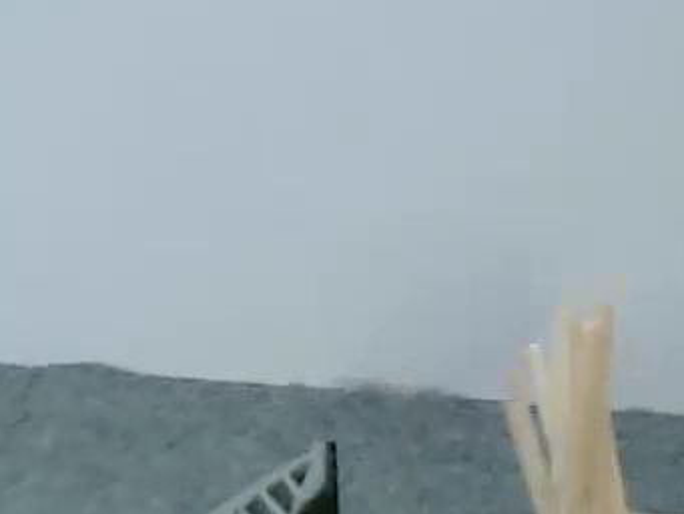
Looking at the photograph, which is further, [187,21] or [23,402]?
[23,402]

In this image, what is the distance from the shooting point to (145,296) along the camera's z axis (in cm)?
48.6

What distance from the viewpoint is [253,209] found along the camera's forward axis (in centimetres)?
45.6

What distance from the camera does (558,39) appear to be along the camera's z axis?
40.3 cm

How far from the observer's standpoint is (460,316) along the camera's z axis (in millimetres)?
493

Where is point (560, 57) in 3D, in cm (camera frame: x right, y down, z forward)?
(9.9, -9.0, 40.7)

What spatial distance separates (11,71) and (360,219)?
0.554ft

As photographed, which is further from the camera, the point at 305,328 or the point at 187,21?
the point at 305,328

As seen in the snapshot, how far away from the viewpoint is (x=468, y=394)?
20.67 inches

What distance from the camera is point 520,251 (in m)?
0.468

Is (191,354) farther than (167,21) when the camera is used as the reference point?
Yes

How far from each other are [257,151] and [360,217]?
6.1 centimetres

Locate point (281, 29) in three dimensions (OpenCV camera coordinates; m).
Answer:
(-0.025, -0.098, 0.403)

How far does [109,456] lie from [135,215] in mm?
118

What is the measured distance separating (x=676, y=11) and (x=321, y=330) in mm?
241

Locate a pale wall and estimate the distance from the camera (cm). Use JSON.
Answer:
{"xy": [392, 87], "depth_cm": 41.8}

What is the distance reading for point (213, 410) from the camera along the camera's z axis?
478mm

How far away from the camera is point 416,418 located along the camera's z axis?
0.478m
